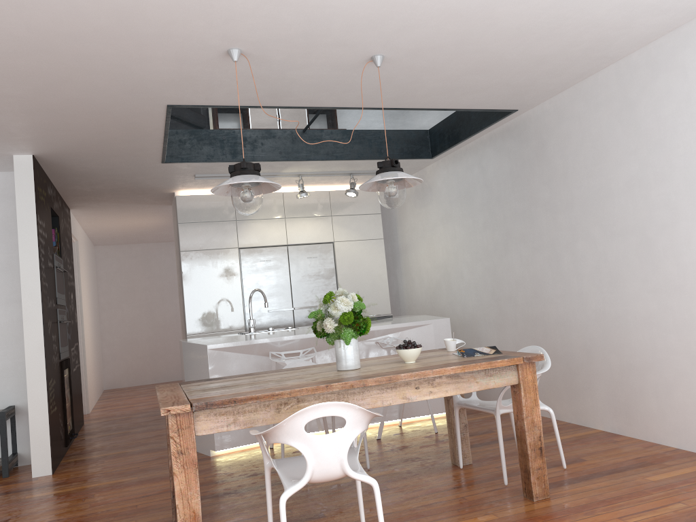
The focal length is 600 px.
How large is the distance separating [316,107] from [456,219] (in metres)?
2.36

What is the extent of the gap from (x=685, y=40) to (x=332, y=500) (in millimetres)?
3321

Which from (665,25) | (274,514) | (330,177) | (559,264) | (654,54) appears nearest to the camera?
(274,514)

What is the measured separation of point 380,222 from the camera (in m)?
7.35

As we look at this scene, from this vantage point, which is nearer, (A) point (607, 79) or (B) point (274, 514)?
(B) point (274, 514)

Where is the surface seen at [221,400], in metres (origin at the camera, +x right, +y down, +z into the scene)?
(-0.54, 0.60, 2.58)

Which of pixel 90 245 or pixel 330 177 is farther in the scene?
pixel 90 245

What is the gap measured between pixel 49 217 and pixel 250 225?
6.97ft

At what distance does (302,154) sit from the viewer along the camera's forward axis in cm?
583

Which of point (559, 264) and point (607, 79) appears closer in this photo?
point (607, 79)

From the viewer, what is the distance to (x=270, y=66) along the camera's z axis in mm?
3513

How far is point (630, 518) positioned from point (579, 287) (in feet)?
6.72

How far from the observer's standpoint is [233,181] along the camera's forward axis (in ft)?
9.99

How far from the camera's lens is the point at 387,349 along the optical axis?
5.21m

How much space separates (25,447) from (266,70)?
3.81 meters

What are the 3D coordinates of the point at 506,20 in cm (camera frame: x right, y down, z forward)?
(84, -128, 321)

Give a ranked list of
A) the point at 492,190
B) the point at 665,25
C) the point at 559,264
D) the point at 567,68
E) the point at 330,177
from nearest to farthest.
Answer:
the point at 665,25 → the point at 567,68 → the point at 559,264 → the point at 492,190 → the point at 330,177

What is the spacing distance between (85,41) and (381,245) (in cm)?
474

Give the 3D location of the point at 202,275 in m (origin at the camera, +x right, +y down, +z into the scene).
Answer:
(-1.59, 0.16, 6.61)

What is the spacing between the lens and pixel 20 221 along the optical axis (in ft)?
15.5

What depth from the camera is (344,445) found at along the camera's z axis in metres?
2.45

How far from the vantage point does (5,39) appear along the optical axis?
289 cm

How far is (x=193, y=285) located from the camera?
657 centimetres
